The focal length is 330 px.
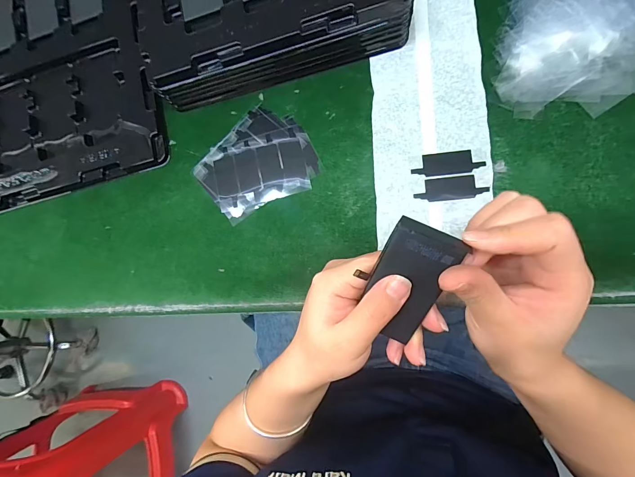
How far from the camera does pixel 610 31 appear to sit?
251 mm

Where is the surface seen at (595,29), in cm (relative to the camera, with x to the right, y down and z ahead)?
(21.4, -16.0, 25.2)

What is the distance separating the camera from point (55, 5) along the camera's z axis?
33.8 centimetres

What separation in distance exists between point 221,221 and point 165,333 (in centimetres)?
132.8

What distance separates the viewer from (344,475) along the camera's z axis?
0.773 feet

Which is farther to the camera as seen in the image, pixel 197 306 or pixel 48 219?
pixel 48 219

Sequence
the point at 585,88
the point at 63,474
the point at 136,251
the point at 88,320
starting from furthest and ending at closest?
the point at 88,320, the point at 63,474, the point at 136,251, the point at 585,88

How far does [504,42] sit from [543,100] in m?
0.056

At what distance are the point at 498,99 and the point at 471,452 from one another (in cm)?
28.2

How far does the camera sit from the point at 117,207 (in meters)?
0.315

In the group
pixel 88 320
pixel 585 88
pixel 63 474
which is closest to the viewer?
pixel 585 88

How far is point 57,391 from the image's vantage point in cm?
115.4

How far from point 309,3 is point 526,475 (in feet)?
1.239

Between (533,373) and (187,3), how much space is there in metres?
0.369

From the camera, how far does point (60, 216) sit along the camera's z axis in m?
0.329

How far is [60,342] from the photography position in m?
1.115

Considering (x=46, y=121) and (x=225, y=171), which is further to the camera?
(x=46, y=121)

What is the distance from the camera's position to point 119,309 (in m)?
0.302

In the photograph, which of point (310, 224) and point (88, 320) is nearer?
point (310, 224)

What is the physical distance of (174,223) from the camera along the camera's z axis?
30.2 cm

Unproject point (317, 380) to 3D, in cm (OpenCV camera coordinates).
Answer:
(0.0, 9.2, 21.4)

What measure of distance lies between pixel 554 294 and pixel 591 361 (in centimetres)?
114.5

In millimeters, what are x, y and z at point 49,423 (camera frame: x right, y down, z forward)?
(-819, 565, 1001)
